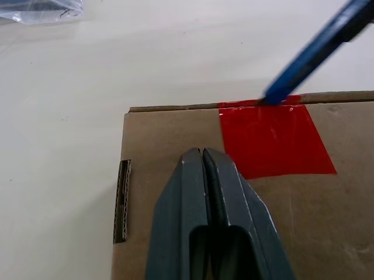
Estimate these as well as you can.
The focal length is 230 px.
### Can I get the width of the red tape near (269, 140) (centimetres)? Tell me briefly.
Maybe 4.7 centimetres.

### distance the red tape near (269, 140) and the box near (149, 163)
(Unit: centimetres) Tell me briefly.
Around 5.8 centimetres, point to point.

